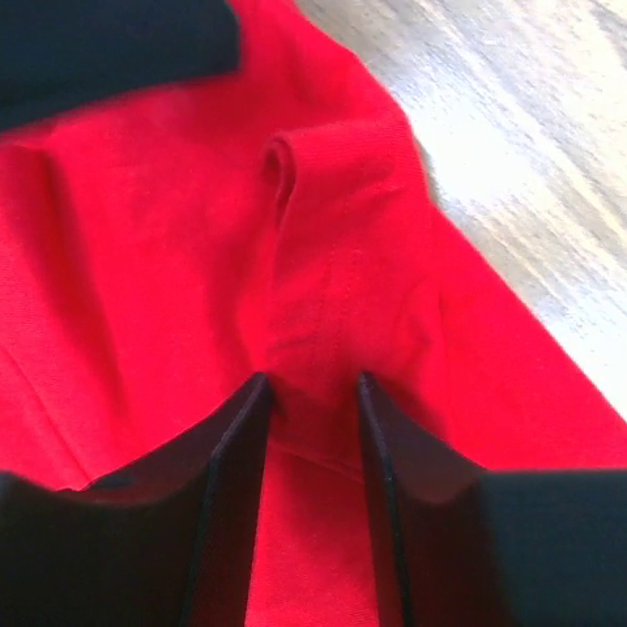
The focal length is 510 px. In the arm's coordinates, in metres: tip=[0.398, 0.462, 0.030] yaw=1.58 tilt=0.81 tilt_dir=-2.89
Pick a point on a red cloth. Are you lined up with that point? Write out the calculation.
Red cloth: pixel (123, 255)
Spot straight below the gripper: (310, 384)
Gap right in the picture ≈ -0.061 m
Gap up in the picture ≈ 0.039 m
Picture right, in the arm's axes = (cos(yaw), sin(yaw)) = (cos(1.58), sin(1.58)) = (-0.009, 1.000)
Picture up, in the arm's axes = (-sin(yaw), cos(yaw)) = (-1.000, -0.009)
Move = gap right · picture right + gap up · picture up = -0.061 · (-0.009, 1.000) + 0.039 · (-1.000, -0.009) = (-0.038, -0.061) m
Goal = tip + move = (0.398, 0.462) + (-0.038, -0.061) = (0.360, 0.401) m
Length of the move = √((-0.038)² + (-0.061)²) = 0.072 m
Lined up (within 0.02 m)? 0.072 ≥ 0.02, so no
